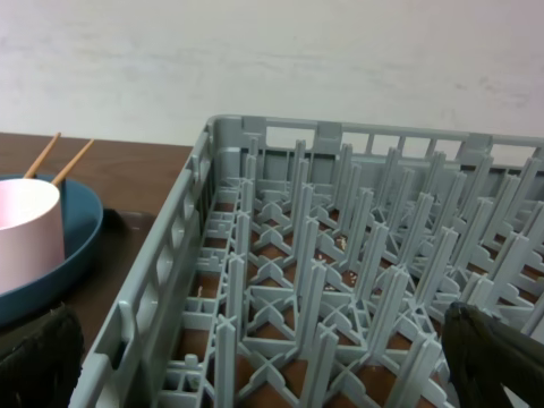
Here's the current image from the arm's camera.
deeper object, pixel (x=271, y=251) vs the pale wall at (x=234, y=57)	pale wall at (x=234, y=57)
est. distance the pale wall at (x=234, y=57) to pixel (x=271, y=251) (m)	0.318
nearer to lens (pixel (x=190, y=73) / pixel (x=74, y=194))	pixel (x=74, y=194)
pixel (x=196, y=82) range from camera (m)	0.559
pixel (x=543, y=146) z-depth (m)	0.470
